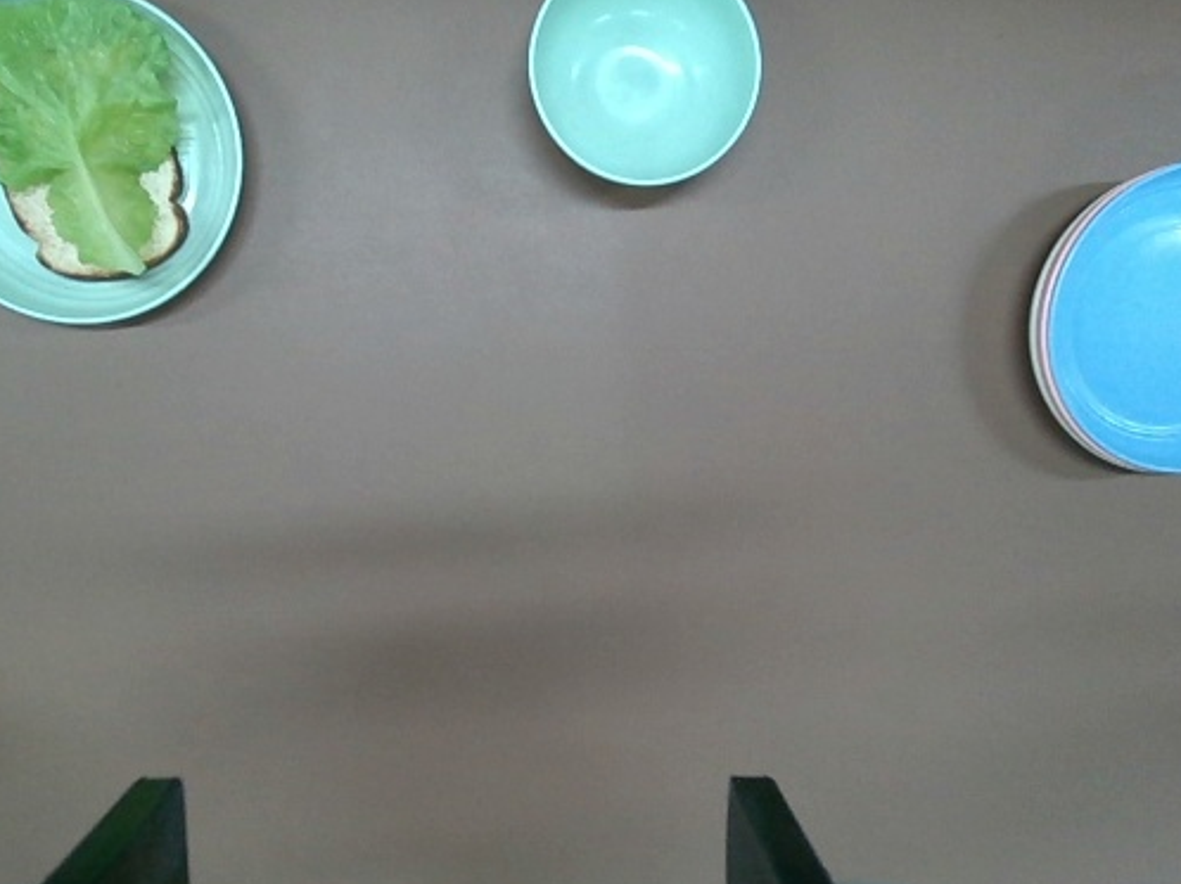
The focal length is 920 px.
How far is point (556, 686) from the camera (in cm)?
62.2
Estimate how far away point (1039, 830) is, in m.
0.655
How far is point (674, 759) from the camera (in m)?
0.633
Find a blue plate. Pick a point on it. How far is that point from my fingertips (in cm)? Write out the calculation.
Where the fingertips would meet: at (459, 798), depth ~ 16.4 cm
Blue plate: at (1160, 292), depth ~ 60.3 cm
Forward = object depth - fingertip depth = 60.3 - 16.4 = 43.9 cm
Right of the fingertips ~ 43.6 cm
Down from the fingertips ~ -16.7 cm
Straight-line distance = sqrt(forward**2 + right**2 + down**2) = sqrt(43.9**2 + 43.6**2 + (-16.7)**2) = 64.1 cm
